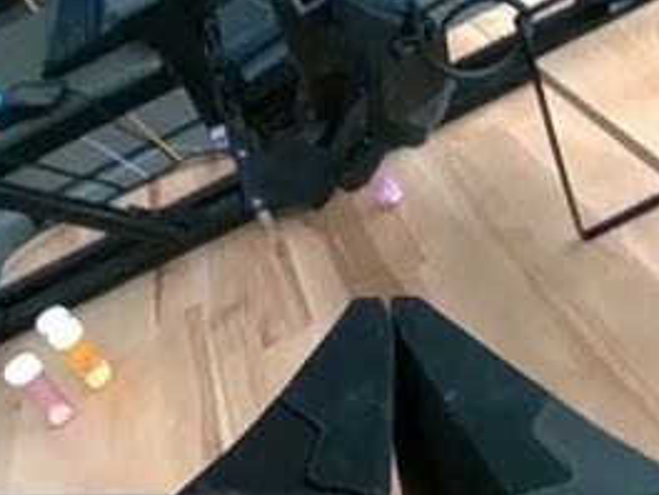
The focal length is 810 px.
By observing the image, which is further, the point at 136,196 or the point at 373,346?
the point at 136,196

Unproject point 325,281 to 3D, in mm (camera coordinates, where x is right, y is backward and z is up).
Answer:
(-3, -665, -26)

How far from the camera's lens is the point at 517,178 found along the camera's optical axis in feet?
2.181

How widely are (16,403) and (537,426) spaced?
2.316 feet

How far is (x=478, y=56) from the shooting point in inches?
31.88

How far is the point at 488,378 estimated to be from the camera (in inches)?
3.15

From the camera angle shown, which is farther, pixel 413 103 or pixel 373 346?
pixel 413 103

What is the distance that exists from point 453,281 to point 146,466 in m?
0.257

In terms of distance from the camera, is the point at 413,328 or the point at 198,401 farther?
the point at 198,401

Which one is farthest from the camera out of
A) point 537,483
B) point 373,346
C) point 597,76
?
point 597,76

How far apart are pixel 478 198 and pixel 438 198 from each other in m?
0.037

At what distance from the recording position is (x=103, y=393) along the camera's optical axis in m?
0.668

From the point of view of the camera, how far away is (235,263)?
0.737 meters

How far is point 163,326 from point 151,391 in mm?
74

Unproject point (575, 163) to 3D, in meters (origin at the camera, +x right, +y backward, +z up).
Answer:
(0.197, -0.650, 0.068)

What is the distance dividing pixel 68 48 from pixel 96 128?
0.164 m

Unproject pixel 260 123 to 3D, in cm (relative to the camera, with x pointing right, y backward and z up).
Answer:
(-6.3, -73.8, 11.4)

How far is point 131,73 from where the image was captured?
1.072 meters

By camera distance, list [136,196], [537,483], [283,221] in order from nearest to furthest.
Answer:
[537,483] < [283,221] < [136,196]

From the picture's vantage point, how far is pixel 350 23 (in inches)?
19.67

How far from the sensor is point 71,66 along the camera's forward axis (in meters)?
1.132

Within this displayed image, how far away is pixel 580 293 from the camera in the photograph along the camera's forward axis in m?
0.547

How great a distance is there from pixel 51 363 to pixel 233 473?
2.345 ft
